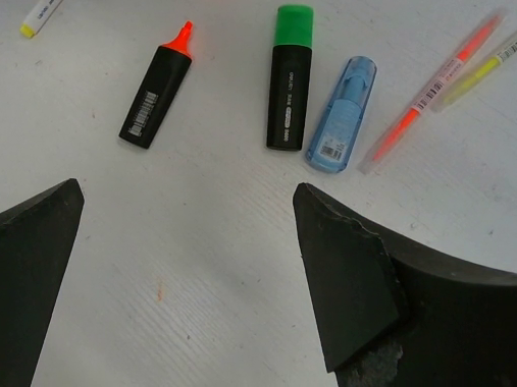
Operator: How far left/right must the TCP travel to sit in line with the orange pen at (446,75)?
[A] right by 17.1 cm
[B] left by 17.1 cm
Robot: A
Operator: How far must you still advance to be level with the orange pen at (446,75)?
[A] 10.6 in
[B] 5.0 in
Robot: B
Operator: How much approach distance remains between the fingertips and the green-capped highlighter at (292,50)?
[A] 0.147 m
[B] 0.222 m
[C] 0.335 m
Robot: A
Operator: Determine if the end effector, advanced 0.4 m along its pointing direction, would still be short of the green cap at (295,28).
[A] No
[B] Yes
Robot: A
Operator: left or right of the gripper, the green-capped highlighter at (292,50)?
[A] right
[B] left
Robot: A
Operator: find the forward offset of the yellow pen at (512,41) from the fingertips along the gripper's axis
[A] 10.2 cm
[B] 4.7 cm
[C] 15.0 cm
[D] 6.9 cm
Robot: C
